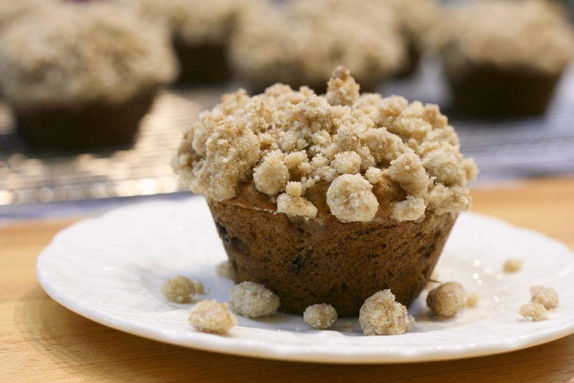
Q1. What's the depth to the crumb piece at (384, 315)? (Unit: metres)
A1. 0.283 m

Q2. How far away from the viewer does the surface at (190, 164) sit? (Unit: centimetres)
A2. 30.9 cm

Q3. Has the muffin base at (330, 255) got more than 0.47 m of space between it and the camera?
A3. no

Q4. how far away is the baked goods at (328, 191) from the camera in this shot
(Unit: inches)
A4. 10.9 in

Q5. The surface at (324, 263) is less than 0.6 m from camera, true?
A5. yes

